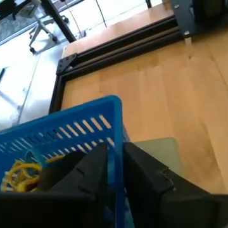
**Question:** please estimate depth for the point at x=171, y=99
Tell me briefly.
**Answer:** About 377 millimeters from the camera.

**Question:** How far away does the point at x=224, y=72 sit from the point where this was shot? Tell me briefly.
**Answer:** Depth: 365 millimeters.

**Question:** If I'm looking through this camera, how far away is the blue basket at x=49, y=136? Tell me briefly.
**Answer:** Close to 163 millimeters.

